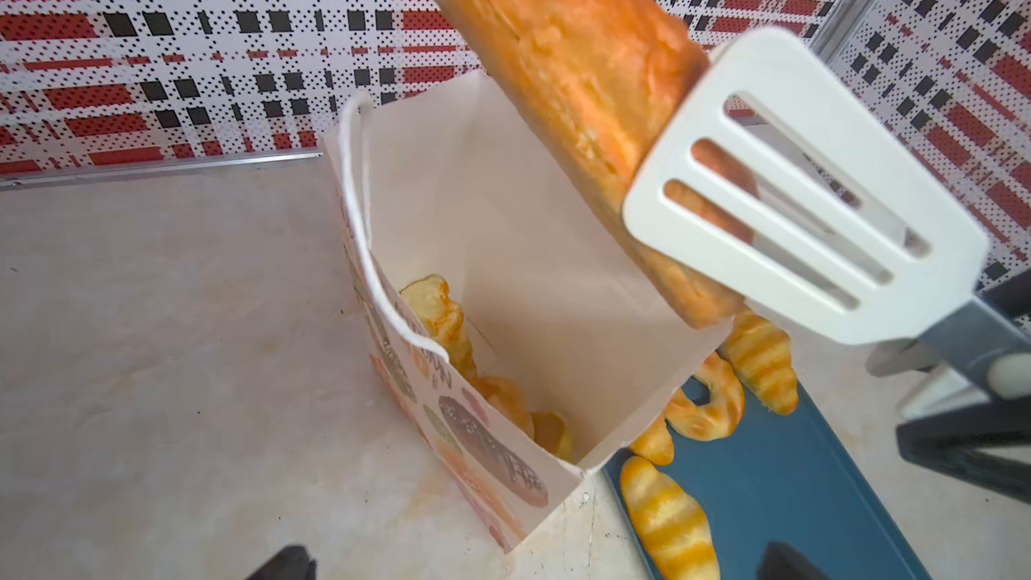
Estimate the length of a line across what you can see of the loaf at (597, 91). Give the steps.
Real span ≈ 4.4 cm
Edge pixels: (538, 136), (684, 25)
Span in pixels = √((684 - 538)² + (136 - 25)²) = 183 px
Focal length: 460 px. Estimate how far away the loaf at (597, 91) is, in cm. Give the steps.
Depth = focal length × real span / span in pixels = 460 × 4.4 / 183 = 11.1 cm
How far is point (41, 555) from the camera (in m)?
0.332
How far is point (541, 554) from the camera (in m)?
0.400
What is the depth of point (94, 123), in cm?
49.9
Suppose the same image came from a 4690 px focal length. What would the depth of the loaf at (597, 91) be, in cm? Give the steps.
Depth = focal length × real span / span in pixels = 4690 × 4.4 / 183 = 112.8 cm
